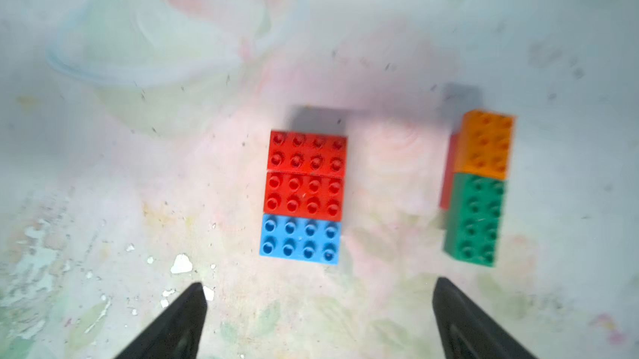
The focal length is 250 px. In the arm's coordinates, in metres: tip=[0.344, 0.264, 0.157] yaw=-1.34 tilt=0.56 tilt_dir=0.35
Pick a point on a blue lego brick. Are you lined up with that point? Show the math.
Blue lego brick: pixel (296, 238)
Spot straight below the gripper: (324, 226)
Error right in the picture ≈ -0.023 m
Error up in the picture ≈ -0.009 m
Picture right, in the arm's axes = (cos(yaw), sin(yaw)) = (cos(-1.34), sin(-1.34)) = (0.229, -0.973)
Picture up, in the arm's axes = (-sin(yaw), cos(yaw)) = (0.973, 0.229)
Move = error right · picture right + error up · picture up = -0.023 · (0.229, -0.973) + (-0.009) · (0.973, 0.229) = (-0.014, 0.020) m
Target = tip + move = (0.344, 0.264) + (-0.014, 0.020) = (0.330, 0.284) m
Distance to move = √((-0.014)² + 0.020²) = 0.024 m
Lined up (within 0.02 m)? 0.024 ≥ 0.02, so no
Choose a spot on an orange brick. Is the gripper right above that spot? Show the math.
Orange brick: pixel (486, 129)
Spot straight below the gripper: (324, 226)
Error right in the picture ≈ 0.127 m
Error up in the picture ≈ 0.073 m
Picture right, in the arm's axes = (cos(yaw), sin(yaw)) = (cos(-1.34), sin(-1.34)) = (0.229, -0.973)
Picture up, in the arm's axes = (-sin(yaw), cos(yaw)) = (0.973, 0.229)
Move = error right · picture right + error up · picture up = 0.127 · (0.229, -0.973) + 0.073 · (0.973, 0.229) = (0.100, -0.107) m
Target = tip + move = (0.344, 0.264) + (0.100, -0.107) = (0.444, 0.157) m
Distance to move = √(0.100² + (-0.107)²) = 0.146 m
Lined up (within 0.02 m)? 0.146 ≥ 0.02, so no
